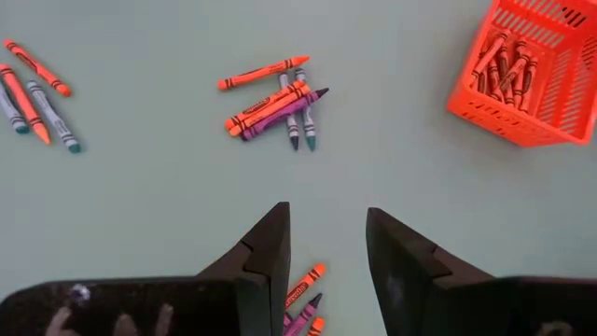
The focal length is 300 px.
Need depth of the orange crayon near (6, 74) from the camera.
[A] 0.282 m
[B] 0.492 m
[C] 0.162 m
A
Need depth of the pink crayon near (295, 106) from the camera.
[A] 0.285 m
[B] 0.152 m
A
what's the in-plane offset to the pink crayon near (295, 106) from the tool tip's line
left by 0.017 m / up by 0.011 m
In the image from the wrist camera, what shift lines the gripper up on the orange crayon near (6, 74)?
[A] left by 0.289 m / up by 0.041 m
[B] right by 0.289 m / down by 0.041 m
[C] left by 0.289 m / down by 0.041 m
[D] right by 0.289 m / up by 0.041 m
A
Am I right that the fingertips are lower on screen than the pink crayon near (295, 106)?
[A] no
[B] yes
B
